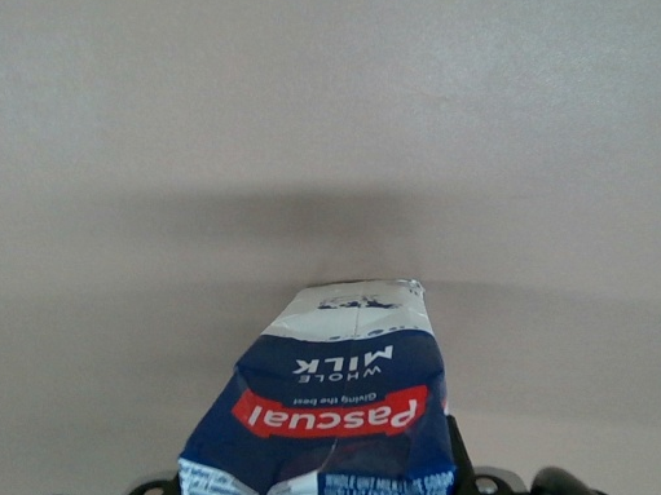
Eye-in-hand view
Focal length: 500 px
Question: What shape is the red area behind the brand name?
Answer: A banner-like strip

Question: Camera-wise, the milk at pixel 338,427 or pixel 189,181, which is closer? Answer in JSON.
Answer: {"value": "milk at pixel 338,427"}

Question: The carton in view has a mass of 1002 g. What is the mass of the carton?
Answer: 1002 g

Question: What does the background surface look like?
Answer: Plain, smooth and greyish

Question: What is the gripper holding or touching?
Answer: A Pascual whole milk carton

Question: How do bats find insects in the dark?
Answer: Many bats make high-pitched calls and listen for the echoes.

